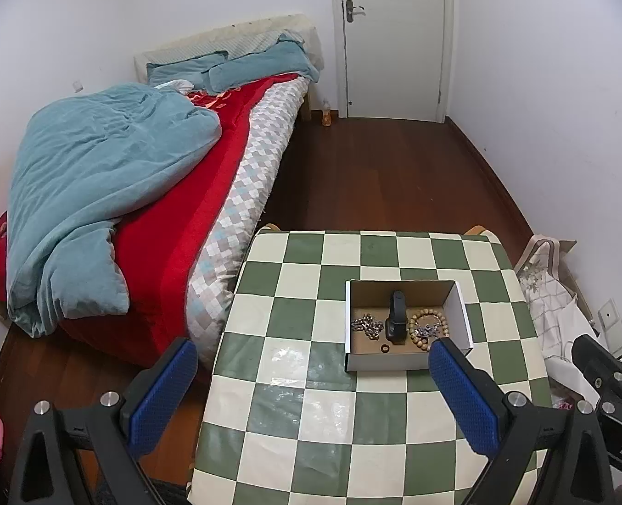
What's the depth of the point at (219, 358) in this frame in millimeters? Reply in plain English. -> Seen from the camera, the point at (219, 358) lies at a depth of 417 millimeters.
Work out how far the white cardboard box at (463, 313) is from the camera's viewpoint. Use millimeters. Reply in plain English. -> The z-distance from the camera to the white cardboard box at (463, 313) is 360 millimeters.
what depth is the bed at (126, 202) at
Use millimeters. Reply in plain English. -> The distance from the camera to the bed at (126, 202) is 556 millimeters.
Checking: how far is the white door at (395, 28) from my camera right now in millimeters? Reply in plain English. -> The depth of the white door at (395, 28) is 1543 millimeters.
